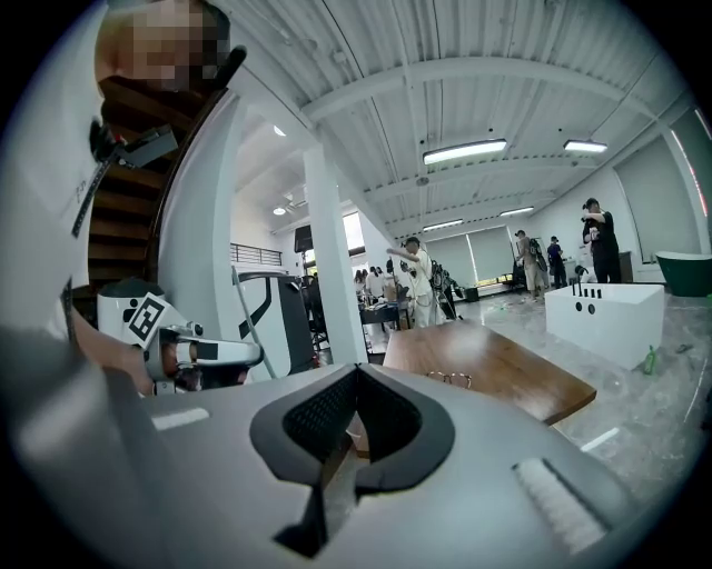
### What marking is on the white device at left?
A black-and-white square marker.

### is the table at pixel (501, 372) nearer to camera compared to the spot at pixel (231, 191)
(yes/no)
yes

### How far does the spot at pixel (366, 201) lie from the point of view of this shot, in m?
2.90 m

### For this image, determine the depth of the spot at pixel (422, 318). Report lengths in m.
2.17 m

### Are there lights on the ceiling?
Yes, there are.

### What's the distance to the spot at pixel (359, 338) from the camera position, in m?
1.39 m

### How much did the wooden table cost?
Can't tell from the photo.

